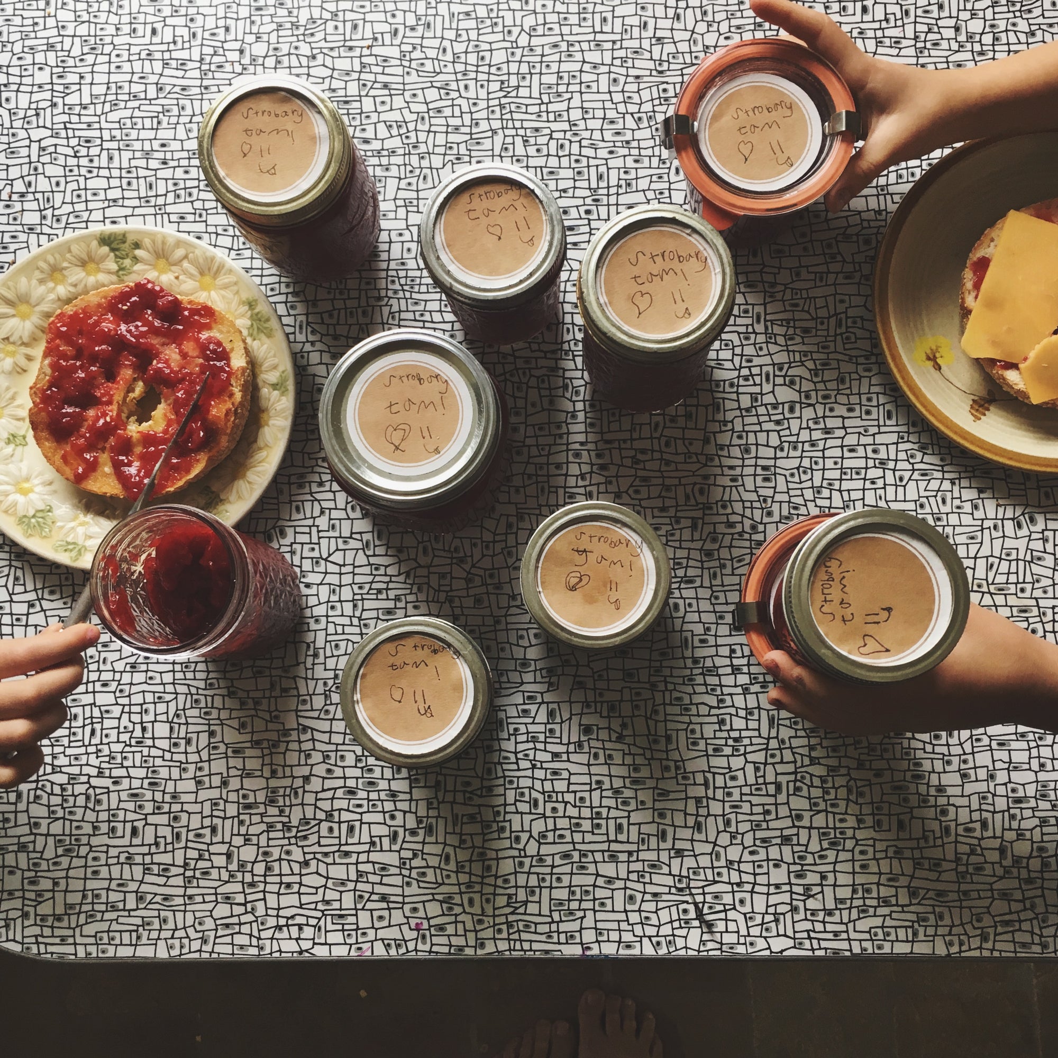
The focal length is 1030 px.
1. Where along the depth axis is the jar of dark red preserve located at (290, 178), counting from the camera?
443 millimeters
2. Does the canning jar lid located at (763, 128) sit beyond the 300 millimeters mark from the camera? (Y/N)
Y
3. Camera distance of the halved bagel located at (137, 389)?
490 millimeters
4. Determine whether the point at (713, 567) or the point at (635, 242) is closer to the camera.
The point at (635, 242)
